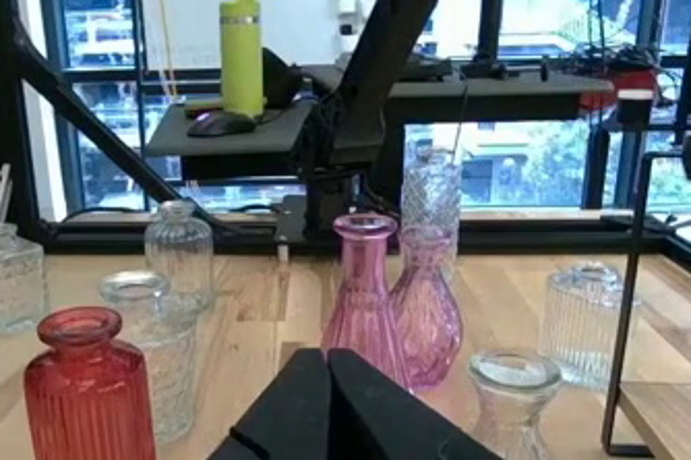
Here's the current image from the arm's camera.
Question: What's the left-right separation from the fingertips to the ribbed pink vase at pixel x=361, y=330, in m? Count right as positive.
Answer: 0.042

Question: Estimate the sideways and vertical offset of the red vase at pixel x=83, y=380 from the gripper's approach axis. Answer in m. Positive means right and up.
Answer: [-0.086, -0.086]

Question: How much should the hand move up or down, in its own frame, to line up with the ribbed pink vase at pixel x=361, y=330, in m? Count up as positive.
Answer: -0.116

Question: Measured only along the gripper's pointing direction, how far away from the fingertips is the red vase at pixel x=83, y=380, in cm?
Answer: 14.3

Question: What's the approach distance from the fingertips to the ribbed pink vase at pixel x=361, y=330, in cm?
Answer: 25.0

